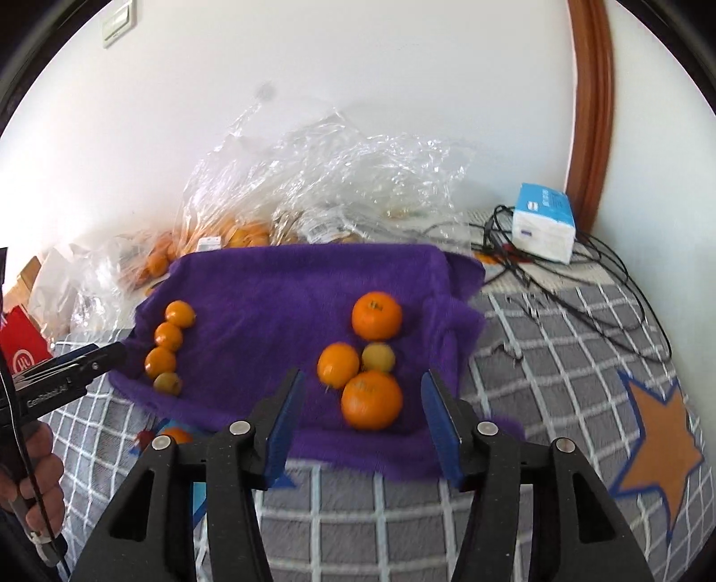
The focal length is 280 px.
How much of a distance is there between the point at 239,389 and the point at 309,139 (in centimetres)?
32.8

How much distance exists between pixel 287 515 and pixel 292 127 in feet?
1.47

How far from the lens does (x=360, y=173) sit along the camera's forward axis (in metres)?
0.33

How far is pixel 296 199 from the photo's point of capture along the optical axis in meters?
0.35

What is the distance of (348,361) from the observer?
7.71 inches

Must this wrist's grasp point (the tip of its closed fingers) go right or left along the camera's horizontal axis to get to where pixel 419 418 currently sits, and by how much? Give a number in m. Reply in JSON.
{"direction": "right", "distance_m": 0.038}

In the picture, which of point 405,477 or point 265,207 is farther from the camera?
point 265,207

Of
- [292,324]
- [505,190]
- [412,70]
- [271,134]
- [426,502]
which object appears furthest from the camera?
[505,190]

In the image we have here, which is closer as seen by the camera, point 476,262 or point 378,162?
point 476,262

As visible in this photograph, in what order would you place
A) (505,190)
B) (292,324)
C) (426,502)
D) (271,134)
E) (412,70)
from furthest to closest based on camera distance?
1. (505,190)
2. (271,134)
3. (412,70)
4. (292,324)
5. (426,502)

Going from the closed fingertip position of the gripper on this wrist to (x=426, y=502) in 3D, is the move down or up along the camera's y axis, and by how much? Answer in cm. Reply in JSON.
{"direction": "down", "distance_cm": 9.0}

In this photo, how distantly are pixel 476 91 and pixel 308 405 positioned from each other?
1.517 ft

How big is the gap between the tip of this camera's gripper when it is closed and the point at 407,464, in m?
0.06

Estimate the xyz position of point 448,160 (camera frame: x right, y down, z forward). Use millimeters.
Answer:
(109, -184, 308)

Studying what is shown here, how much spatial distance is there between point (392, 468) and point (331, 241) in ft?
0.82

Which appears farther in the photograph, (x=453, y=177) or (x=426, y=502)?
(x=453, y=177)

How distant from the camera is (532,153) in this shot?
35.8 cm

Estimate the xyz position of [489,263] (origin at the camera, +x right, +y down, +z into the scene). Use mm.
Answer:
(154, -51, 311)

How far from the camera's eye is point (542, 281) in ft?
0.90

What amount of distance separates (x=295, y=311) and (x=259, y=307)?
0.04 metres

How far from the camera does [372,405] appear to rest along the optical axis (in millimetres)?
165

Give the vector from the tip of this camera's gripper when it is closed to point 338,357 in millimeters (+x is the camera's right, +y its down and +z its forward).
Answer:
(-19, 2, 68)

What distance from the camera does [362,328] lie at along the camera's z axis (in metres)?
0.22

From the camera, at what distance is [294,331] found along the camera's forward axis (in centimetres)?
25.1

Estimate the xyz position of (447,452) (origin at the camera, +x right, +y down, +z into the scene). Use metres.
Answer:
(0.026, 0.046, 0.074)

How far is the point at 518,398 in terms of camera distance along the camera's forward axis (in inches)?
6.93

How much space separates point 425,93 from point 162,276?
19.84 inches
